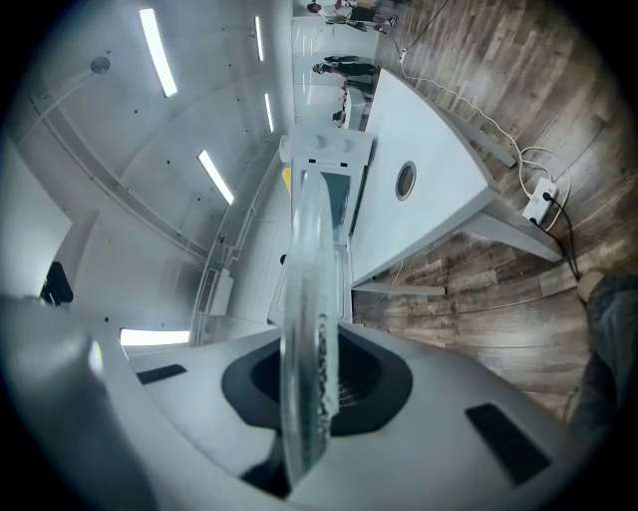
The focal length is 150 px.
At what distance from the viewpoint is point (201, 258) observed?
2763 millimetres

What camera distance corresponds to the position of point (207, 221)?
2.946m

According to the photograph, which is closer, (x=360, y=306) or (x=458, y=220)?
(x=458, y=220)

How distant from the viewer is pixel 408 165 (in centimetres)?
20.5

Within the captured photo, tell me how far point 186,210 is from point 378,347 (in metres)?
3.624

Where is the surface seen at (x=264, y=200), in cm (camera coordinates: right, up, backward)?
(-170.4, 156.5, -423.5)

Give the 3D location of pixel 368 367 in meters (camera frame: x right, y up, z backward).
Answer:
(0.024, -0.060, -0.064)

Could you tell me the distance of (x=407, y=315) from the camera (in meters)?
1.172

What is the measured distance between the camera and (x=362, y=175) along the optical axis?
0.450 meters

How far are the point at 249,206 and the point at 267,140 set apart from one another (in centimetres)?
274.9

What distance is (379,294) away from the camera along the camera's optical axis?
73.35 inches

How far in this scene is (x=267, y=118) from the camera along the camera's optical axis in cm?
372.1

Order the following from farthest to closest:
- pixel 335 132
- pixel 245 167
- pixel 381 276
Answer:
1. pixel 245 167
2. pixel 381 276
3. pixel 335 132

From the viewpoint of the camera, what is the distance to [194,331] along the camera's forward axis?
93.20 inches

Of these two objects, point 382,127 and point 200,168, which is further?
point 200,168

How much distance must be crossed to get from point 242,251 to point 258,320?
181.8cm

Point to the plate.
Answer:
(304, 330)

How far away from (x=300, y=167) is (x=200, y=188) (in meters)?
3.437
